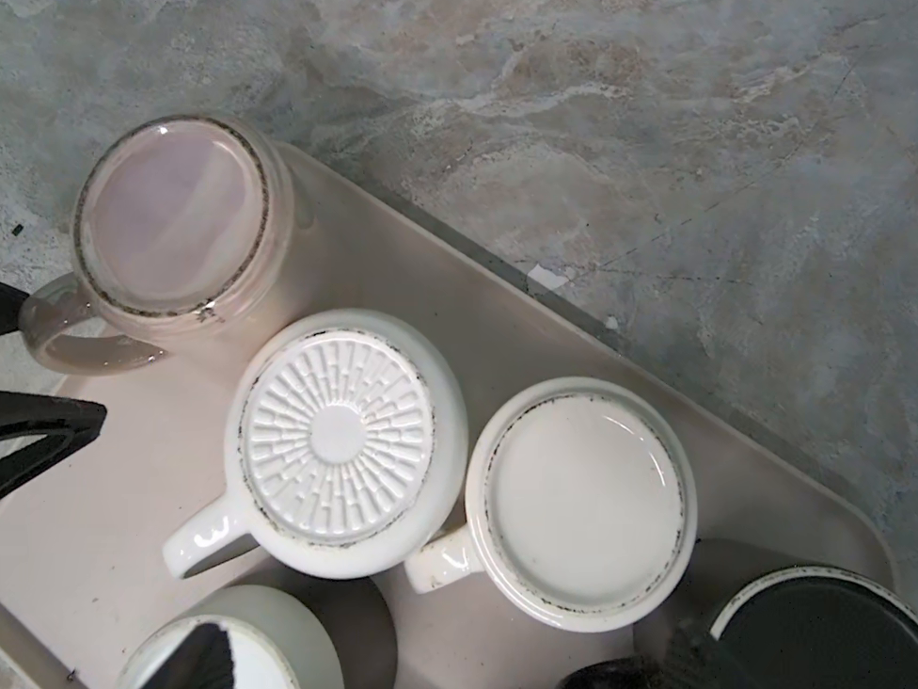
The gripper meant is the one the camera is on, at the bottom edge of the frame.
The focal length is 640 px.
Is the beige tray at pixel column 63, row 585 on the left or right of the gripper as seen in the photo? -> Left
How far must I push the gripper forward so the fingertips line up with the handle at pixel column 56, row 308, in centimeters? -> 16.4 centimetres
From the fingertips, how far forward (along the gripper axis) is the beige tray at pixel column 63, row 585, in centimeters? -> 15.9 centimetres
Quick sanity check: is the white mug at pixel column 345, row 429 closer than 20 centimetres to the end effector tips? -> Yes
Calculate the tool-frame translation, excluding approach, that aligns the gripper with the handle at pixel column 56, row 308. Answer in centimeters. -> 15.1 centimetres left and 3.0 centimetres down
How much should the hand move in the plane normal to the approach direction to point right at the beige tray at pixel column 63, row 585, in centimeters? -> 18.4 centimetres left and 17.1 centimetres down
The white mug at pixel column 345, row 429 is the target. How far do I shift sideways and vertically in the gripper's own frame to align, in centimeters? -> 3.3 centimetres left and 5.7 centimetres down
